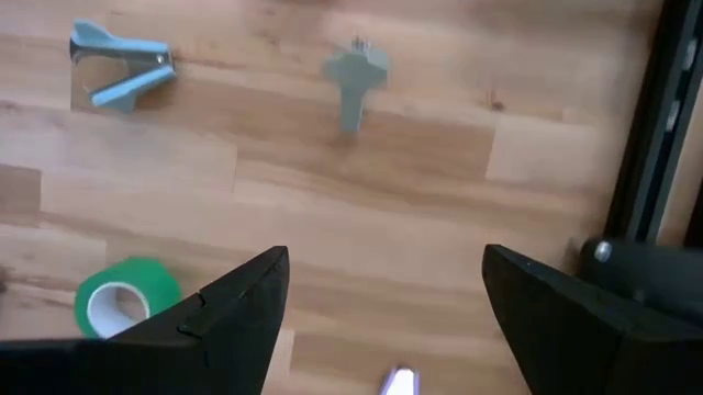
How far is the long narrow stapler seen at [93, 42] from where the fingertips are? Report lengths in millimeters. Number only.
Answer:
230
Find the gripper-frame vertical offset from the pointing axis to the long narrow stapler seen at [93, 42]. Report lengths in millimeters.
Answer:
70 up
